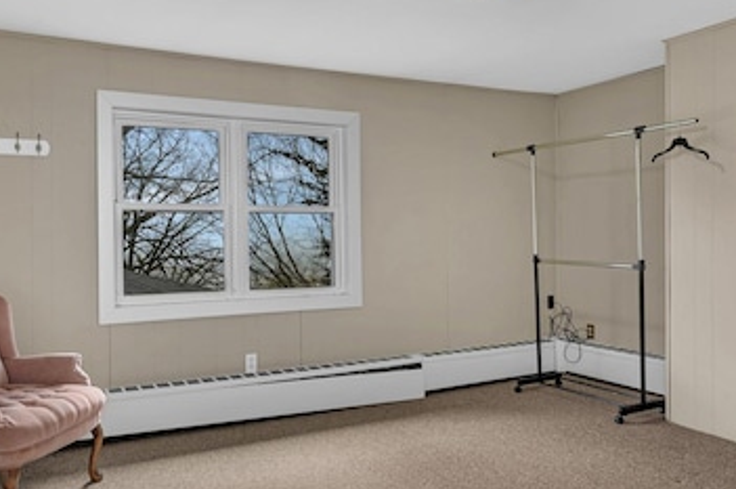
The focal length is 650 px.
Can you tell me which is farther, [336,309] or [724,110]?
[336,309]

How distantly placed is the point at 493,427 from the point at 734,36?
2.63 meters

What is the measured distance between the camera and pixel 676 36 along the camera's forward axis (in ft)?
13.5

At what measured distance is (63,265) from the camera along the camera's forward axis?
3643mm

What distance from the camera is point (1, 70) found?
3.47 meters

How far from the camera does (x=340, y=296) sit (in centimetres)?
467

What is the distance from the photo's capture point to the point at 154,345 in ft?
12.9

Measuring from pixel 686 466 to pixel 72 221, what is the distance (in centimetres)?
360

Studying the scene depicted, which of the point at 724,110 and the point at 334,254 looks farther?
the point at 334,254

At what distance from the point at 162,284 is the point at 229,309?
1.53 feet

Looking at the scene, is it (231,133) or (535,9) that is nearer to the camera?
(535,9)

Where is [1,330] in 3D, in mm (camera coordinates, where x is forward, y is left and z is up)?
(3191, 1917, -449)

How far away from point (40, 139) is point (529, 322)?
4078mm

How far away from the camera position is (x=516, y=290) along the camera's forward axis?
5.61 meters

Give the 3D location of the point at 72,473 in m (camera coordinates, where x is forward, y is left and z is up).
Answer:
(3.17, 1.52, -1.17)

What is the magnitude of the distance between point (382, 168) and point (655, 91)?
202 centimetres

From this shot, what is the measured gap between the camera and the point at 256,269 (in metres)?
4.45

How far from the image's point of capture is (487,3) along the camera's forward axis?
11.3 feet

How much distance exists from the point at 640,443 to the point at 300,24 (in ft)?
9.97

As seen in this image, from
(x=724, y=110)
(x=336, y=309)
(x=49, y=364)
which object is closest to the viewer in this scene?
(x=49, y=364)

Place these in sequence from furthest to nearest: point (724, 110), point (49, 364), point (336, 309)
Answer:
point (336, 309), point (724, 110), point (49, 364)

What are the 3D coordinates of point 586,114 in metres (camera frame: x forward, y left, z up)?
(5.49, -1.74, 1.06)

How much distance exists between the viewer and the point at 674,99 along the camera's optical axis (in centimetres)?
419
